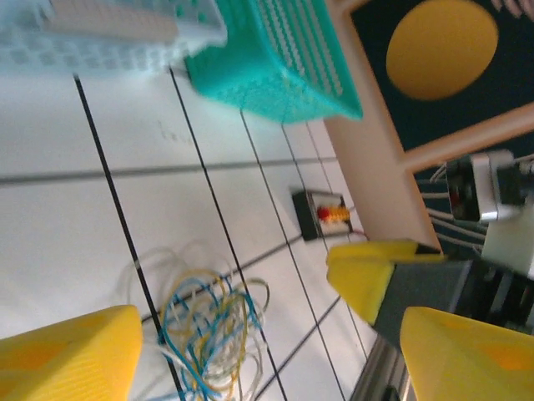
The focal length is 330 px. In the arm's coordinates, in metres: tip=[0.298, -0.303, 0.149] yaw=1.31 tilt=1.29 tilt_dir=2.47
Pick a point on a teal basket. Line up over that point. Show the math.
Teal basket: at (280, 68)
Spot straight below the gripper: (43, 366)
Gap right in the picture ~ 0.051 m
Gap up in the picture ~ 0.210 m
Picture right, in the arm's axes = (cos(yaw), sin(yaw)) = (cos(1.31), sin(1.31)) = (0.258, 0.966)
Picture up, in the arm's axes = (-sin(yaw), cos(yaw)) = (-0.966, 0.258)
Move = gap right * picture right + gap up * picture up = 0.051 * (0.258, 0.966) + 0.210 * (-0.966, 0.258) = (-0.190, 0.103) m
Target = tip + move = (0.298, -0.303) + (-0.190, 0.103) = (0.108, -0.200) m
Length of the move = sqrt((-0.190)**2 + 0.103**2) = 0.216 m
Lined up already (within 0.02 m)? 0.216 >= 0.02, so no
